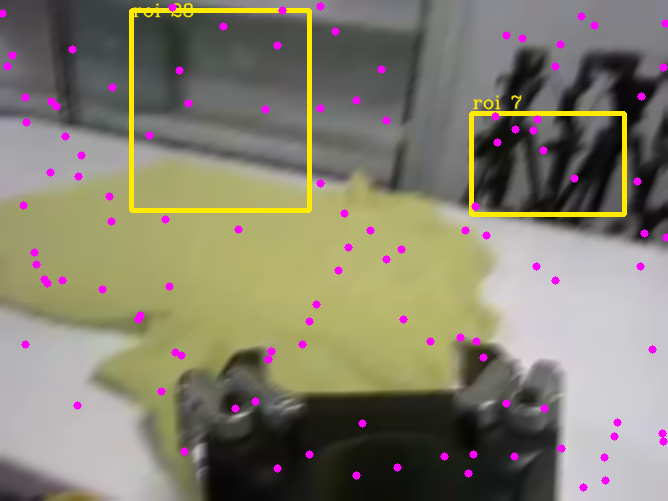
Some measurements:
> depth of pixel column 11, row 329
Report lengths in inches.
Pixel column 11, row 329 lies at roughly 10.3 in from the camera.
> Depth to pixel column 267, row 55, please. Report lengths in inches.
The camera is separated from pixel column 267, row 55 by 54.1 in.
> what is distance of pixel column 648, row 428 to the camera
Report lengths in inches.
Pixel column 648, row 428 has a depth from the camera of 8.9 in.
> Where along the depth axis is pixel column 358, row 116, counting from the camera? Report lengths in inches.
Pixel column 358, row 116 appears at a camera distance of 49.3 in.
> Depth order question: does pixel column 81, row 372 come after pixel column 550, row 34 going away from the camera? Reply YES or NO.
NO
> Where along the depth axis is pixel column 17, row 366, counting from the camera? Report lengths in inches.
From the viewpoint of this photo, pixel column 17, row 366 is 9.3 in away.
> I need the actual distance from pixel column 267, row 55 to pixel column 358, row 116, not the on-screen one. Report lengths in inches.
Measured point to point, pixel column 267, row 55 and pixel column 358, row 116 are 14.4 in apart.
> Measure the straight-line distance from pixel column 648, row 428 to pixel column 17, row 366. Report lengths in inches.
distance from pixel column 648, row 428 to pixel column 17, row 366 is roughly 13.0 in
